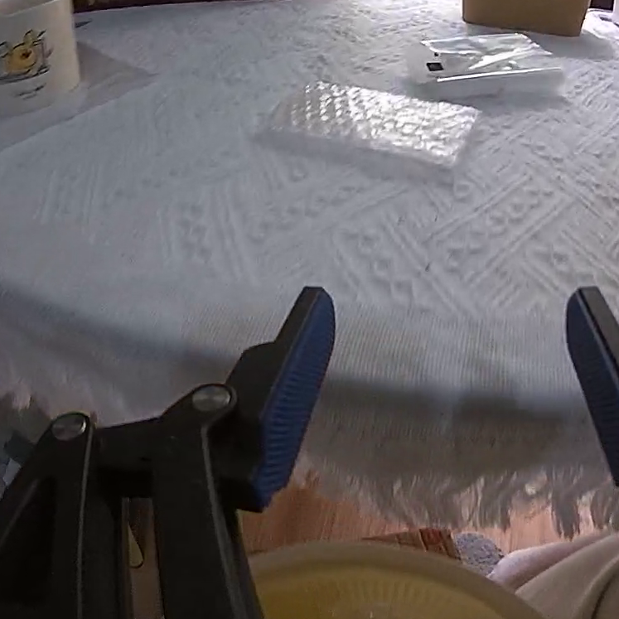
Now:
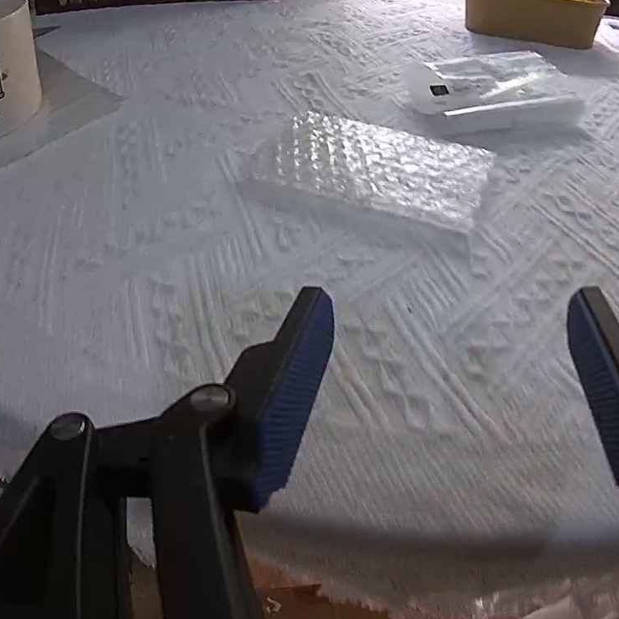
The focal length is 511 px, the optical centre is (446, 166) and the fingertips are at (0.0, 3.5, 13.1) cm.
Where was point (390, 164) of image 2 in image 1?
[387, 116]
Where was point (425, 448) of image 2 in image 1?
[406, 319]
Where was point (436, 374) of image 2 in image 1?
[419, 266]
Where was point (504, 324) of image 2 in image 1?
[480, 233]
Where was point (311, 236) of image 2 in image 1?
[320, 171]
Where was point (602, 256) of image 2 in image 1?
[571, 189]
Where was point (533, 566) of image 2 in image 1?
[501, 431]
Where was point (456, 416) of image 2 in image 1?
[435, 296]
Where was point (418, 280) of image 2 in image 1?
[408, 201]
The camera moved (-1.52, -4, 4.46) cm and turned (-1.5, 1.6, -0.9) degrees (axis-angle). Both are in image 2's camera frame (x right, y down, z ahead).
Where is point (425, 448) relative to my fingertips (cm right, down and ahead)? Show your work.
In image 1: (406, 319)
Lens distortion: too large to triangulate
Depth by eye ≈ 15.4 cm
Right of the camera ≈ -0.7 cm
Down from the camera ≈ 9.6 cm
From the fingertips = (right, down, depth) - fingertips = (-0.7, 9.6, 15.4) - (0.0, 3.5, 13.1) = (-0.7, 6.1, 2.3) cm
Between the fingers? no
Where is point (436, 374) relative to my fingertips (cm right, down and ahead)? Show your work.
In image 1: (419, 266)
Lens distortion: too large to triangulate
Depth by eye ≈ 18.2 cm
Right of the camera ≈ -0.4 cm
Down from the camera ≈ 7.9 cm
From the fingertips = (right, down, depth) - fingertips = (-0.4, 7.9, 18.2) - (0.0, 3.5, 13.1) = (-0.4, 4.4, 5.1) cm
Between the fingers? no
